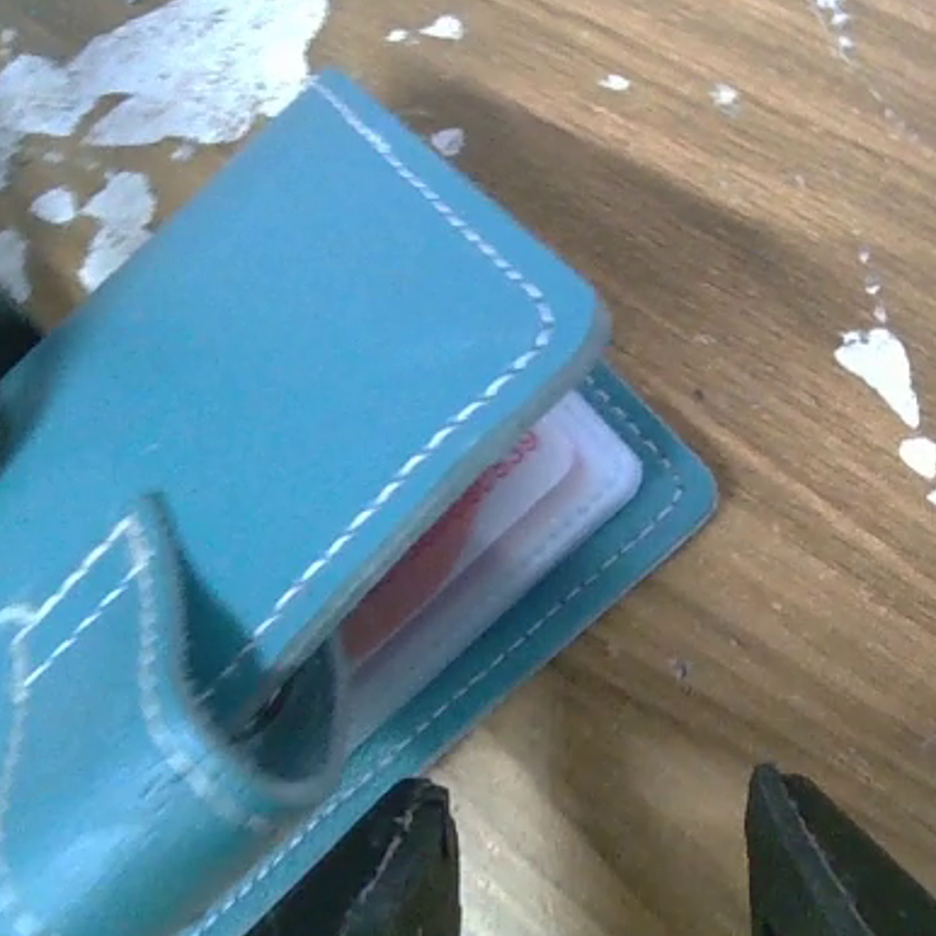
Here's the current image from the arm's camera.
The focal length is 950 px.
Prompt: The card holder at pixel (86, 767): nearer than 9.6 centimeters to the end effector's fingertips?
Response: yep

